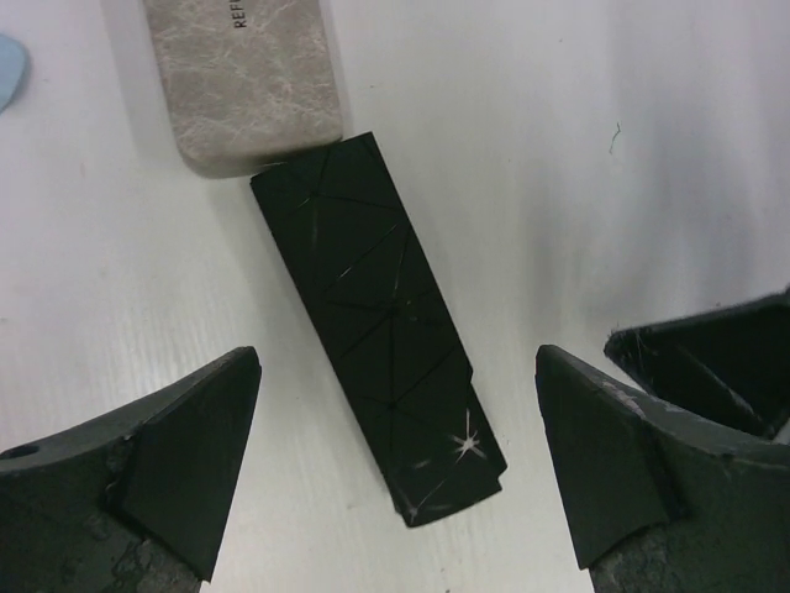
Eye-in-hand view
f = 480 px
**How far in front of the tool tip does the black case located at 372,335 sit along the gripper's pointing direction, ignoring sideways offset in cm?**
Around 3.3 centimeters to go.

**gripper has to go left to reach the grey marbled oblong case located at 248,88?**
yes

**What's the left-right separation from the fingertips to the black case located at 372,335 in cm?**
From here, 1.0 centimeters left.

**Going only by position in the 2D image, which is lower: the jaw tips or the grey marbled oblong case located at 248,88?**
In the 2D image, the jaw tips appear lower than the grey marbled oblong case located at 248,88.

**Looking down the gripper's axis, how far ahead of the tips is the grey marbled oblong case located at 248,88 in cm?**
9.9 centimeters ahead.

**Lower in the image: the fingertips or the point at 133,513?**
The point at 133,513 is lower in the image.

